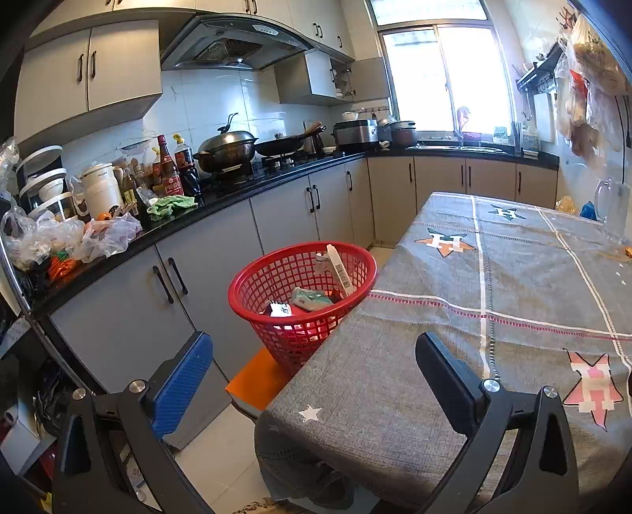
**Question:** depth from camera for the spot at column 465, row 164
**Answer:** 50.2 inches

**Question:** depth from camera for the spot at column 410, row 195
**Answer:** 63.1 inches

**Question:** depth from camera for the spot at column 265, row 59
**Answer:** 44.4 inches

